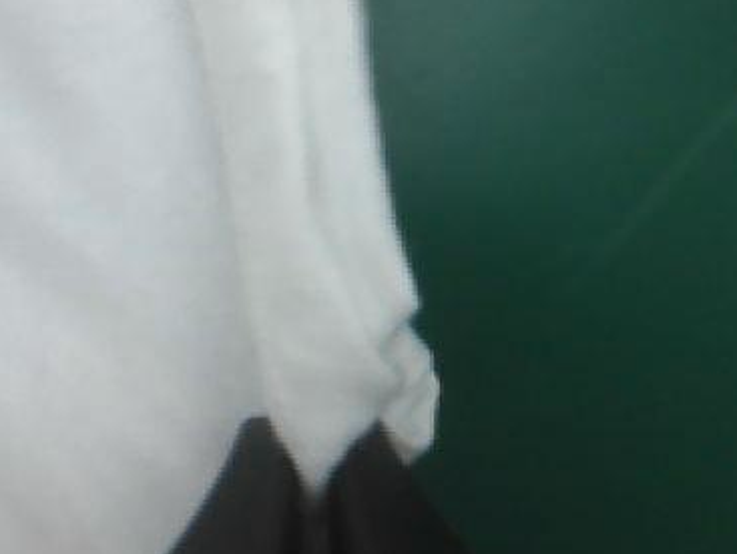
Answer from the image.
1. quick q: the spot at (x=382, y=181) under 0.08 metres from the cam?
No.
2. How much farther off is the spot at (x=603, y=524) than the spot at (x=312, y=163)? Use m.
About 0.023 metres.
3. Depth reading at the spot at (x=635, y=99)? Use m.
About 0.124 metres.
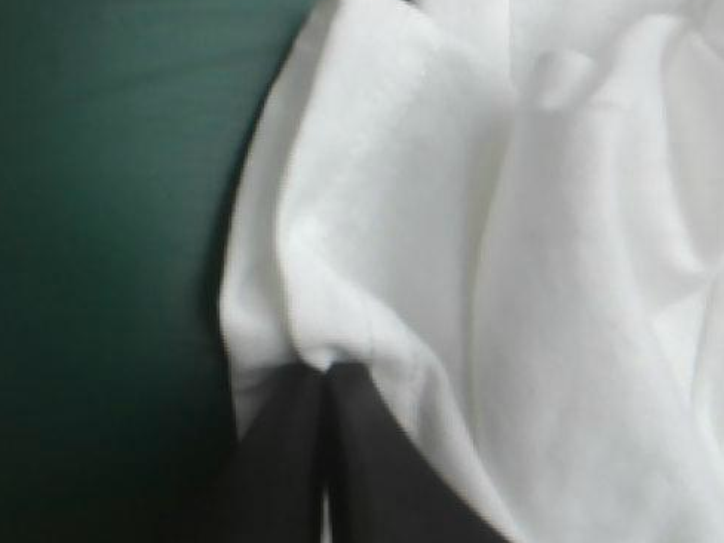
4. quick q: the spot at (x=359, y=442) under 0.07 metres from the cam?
No.
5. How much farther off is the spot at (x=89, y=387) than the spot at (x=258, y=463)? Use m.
About 0.028 metres.
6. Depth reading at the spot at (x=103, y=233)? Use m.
About 0.117 metres.
